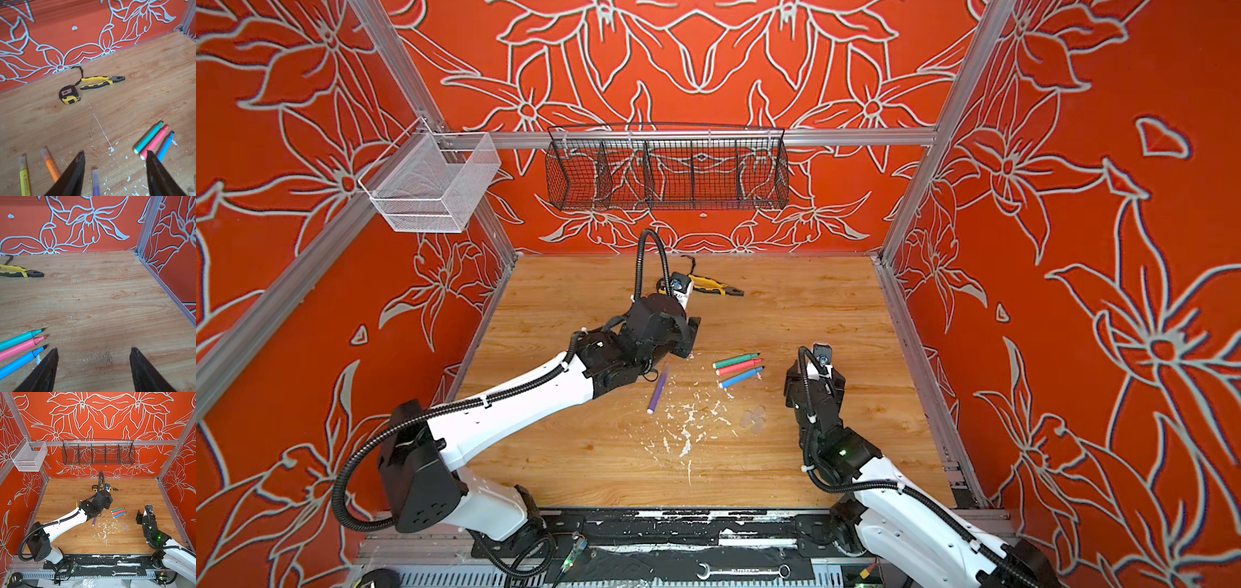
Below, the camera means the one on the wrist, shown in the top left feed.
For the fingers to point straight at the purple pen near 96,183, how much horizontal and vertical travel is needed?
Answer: left 41 mm; down 221 mm
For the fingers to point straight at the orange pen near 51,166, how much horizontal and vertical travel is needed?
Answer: left 162 mm; down 203 mm
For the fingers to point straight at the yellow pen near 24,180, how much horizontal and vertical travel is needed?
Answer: left 225 mm; down 220 mm
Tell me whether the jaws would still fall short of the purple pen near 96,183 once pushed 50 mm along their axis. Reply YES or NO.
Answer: YES
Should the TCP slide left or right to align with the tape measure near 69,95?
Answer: left
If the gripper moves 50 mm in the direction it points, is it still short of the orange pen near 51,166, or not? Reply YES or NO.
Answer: YES
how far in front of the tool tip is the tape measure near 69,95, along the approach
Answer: roughly 282 mm
